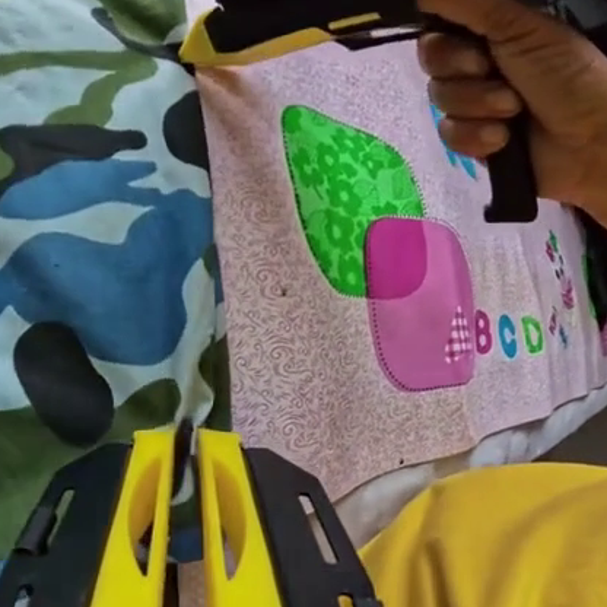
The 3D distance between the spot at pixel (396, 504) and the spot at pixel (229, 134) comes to 11 inches.
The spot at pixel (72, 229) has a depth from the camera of 7 inches.
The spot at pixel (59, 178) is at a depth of 7 inches.
